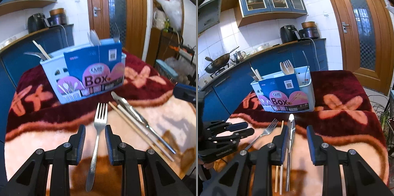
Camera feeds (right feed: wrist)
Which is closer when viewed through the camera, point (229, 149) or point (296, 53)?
point (229, 149)

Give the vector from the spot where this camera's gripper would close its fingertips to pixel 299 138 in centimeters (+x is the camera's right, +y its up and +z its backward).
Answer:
(0.7, -4.9, -7.7)

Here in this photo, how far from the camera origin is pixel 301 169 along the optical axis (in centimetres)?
14.0

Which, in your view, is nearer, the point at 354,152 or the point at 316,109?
the point at 354,152

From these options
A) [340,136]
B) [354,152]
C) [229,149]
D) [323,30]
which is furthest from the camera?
[323,30]

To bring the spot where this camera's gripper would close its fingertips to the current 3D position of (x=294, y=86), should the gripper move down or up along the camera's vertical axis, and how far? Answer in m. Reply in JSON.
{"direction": "up", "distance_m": 0.074}

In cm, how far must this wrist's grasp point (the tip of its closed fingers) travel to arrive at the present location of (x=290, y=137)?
9.5

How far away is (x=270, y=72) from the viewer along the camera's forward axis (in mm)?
861

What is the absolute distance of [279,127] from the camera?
0.24 m

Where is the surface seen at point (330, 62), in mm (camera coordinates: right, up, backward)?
(610, 632, -1483)

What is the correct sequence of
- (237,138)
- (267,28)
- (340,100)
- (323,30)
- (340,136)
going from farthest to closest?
(323,30), (267,28), (340,100), (340,136), (237,138)

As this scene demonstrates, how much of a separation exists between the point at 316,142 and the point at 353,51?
58.81 inches

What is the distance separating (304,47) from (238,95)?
94.3 cm

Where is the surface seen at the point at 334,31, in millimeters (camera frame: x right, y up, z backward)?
(587, 1055, -1073)

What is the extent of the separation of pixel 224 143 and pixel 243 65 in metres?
0.73

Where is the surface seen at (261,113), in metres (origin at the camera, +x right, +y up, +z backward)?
(-0.126, -0.055, -0.320)

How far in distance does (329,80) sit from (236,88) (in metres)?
0.71

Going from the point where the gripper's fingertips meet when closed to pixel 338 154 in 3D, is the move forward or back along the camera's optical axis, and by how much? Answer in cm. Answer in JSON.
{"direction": "back", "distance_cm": 6.0}

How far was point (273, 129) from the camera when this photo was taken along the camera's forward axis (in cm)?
24.4

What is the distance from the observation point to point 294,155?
0.560 ft

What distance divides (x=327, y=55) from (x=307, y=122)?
1.54 meters

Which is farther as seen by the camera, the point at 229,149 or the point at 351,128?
the point at 351,128

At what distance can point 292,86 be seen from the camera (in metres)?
0.23

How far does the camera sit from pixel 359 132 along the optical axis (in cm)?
16.8

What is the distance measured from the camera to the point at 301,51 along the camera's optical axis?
1.04m

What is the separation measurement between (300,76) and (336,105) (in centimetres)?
15.1

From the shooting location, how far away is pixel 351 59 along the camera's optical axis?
3.805ft
